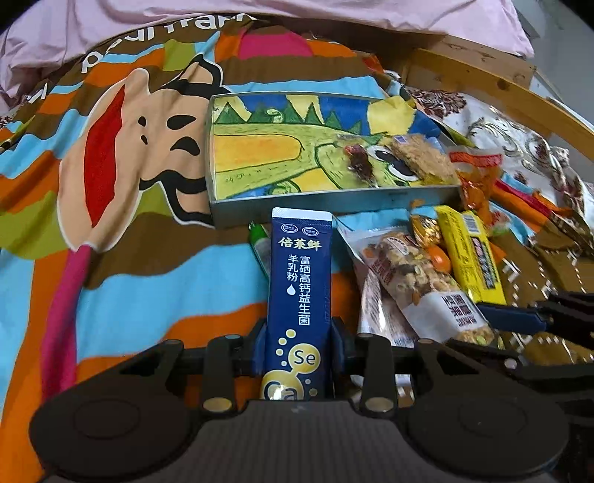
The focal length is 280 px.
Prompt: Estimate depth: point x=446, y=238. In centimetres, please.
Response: It's 21.6 cm away.

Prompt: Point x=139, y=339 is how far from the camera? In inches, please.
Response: It's about 5.7 in away.

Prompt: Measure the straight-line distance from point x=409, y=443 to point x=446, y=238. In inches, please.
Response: About 8.2 in, straight-line.

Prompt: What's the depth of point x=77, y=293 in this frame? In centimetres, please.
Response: The camera is 14.3 cm from point x=77, y=293.

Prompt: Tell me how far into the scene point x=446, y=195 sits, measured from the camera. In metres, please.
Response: Maybe 0.280 m.

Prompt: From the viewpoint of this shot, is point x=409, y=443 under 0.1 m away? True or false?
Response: True.

